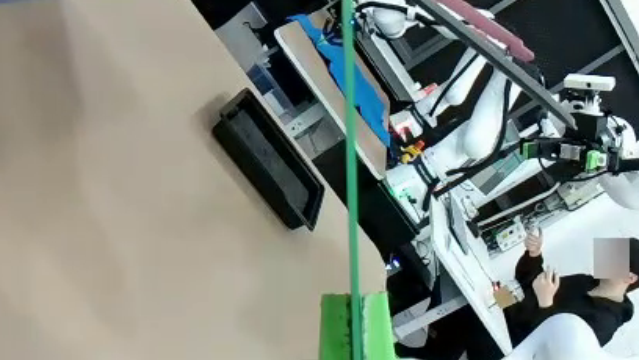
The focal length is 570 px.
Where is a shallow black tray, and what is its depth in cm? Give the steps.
Pixel: (262, 154)
Edges: (226, 105), (315, 218)
Apparent size = sqrt((315 - 226)^2 + (218 - 105)^2) = 144 px
True size ≈ 18.6 cm
Depth = focal length * true size / apparent size = 570 * 18.6 / 144 = 73.6 cm
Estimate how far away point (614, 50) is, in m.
4.464
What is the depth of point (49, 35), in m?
0.472
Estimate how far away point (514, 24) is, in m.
4.444
